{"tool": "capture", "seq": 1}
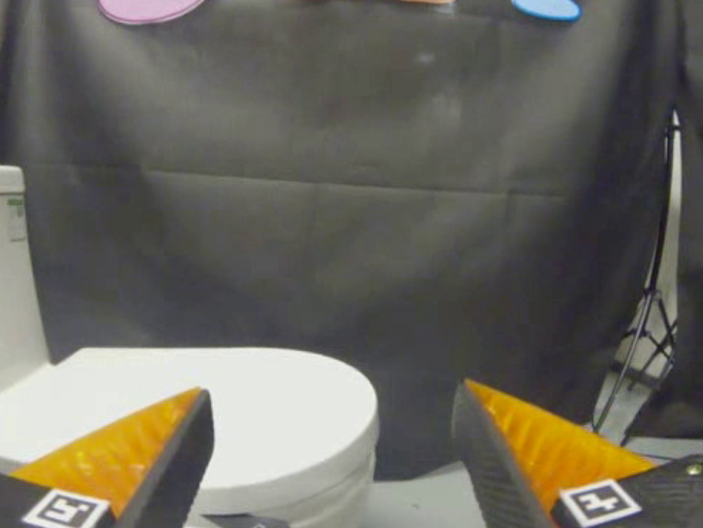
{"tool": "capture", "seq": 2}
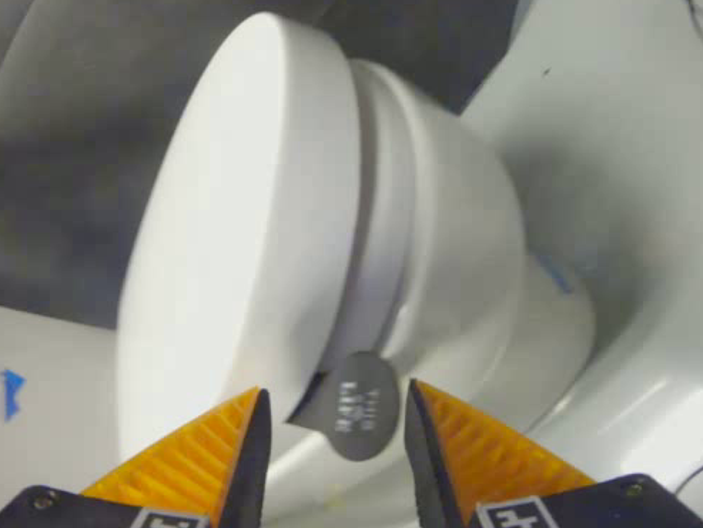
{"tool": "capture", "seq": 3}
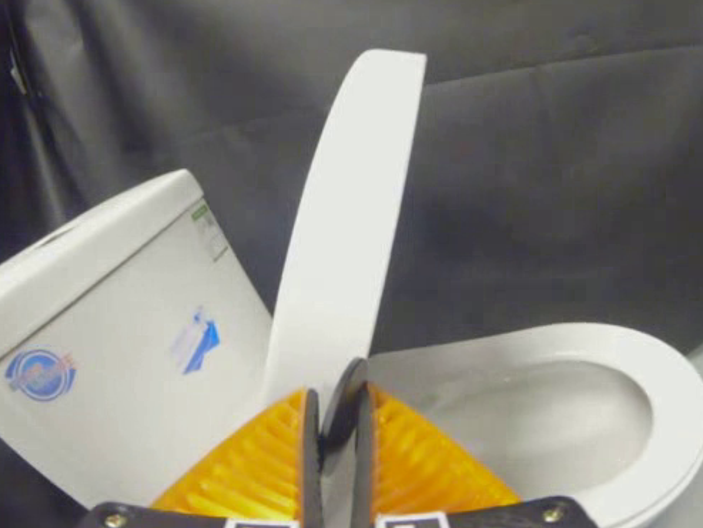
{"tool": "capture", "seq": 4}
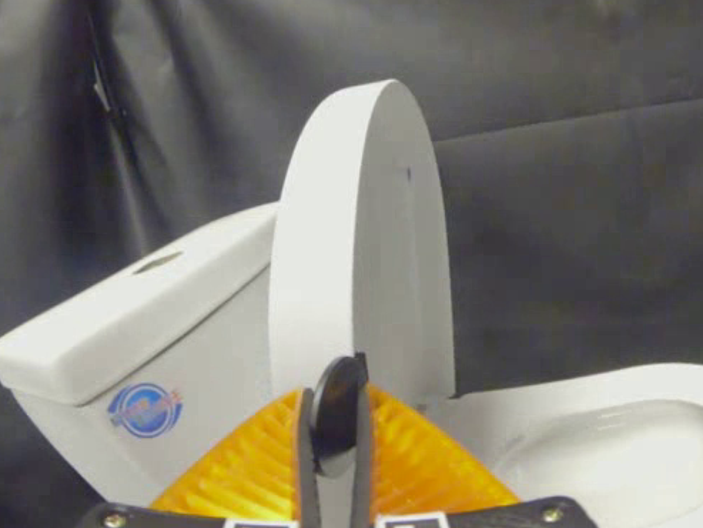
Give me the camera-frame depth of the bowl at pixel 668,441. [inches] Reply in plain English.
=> The bowl at pixel 668,441 appears at a camera distance of 15.1 in.
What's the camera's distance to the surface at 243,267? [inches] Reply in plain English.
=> In this image, the depth of the surface at 243,267 is roughly 14.7 in.
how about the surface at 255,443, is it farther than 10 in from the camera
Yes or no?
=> No.
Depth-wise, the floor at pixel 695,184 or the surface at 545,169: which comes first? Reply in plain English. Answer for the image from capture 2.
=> Of the floor at pixel 695,184 and the surface at 545,169, nearest the camera position is the floor at pixel 695,184.
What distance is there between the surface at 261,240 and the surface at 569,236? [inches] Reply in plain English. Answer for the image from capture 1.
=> distance from the surface at 261,240 to the surface at 569,236 is roughly 23.0 in
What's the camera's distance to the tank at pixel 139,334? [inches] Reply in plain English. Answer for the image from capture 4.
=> The image puts the tank at pixel 139,334 at a depth of 10.4 in.
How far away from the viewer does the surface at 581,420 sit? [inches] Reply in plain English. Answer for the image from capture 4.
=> The camera's distance to the surface at 581,420 comes out to 17.4 in.
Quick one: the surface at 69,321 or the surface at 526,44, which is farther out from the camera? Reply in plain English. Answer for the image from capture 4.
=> Between the surface at 526,44 and the surface at 69,321, the more distant from the lens is the surface at 526,44.
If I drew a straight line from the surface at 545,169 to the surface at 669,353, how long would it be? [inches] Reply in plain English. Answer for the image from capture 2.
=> A string stretched from the surface at 545,169 to the surface at 669,353 would measure 13.1 in.
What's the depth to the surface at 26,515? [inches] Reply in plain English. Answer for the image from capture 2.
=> The estimated depth of the surface at 26,515 from the camera is 2.4 in.
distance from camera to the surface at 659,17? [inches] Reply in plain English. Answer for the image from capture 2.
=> In camera coordinates, the surface at 659,17 has a depth of 16.9 in.
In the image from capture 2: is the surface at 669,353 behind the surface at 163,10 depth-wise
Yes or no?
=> No.
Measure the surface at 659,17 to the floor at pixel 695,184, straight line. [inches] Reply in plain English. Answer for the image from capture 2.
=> The floor at pixel 695,184 lies at a distance from the surface at 659,17 of about 11.1 in.
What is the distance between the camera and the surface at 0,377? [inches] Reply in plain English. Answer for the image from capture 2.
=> The camera's distance to the surface at 0,377 comes out to 15.3 in.
